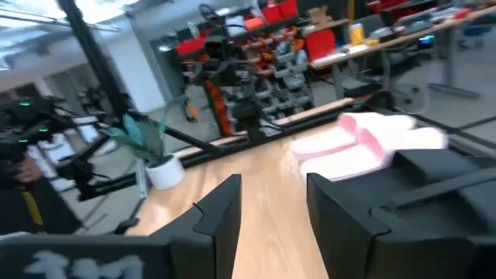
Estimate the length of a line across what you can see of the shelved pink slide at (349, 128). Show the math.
Real span: about 22.3 cm
Opposite edges: (291, 147), (394, 115)
Span in the image = sqrt((394 - 291)^2 + (147 - 115)^2) = 108 px
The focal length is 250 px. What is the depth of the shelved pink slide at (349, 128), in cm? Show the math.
Distance = focal length * real span / span in the image = 250 * 22.3 / 108 = 51.6 cm
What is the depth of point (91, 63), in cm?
71.3
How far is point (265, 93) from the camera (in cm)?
308.0
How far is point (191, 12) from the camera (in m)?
4.807
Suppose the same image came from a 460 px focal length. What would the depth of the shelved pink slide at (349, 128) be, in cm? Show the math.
Distance = focal length * real span / span in the image = 460 * 22.3 / 108 = 95.0 cm
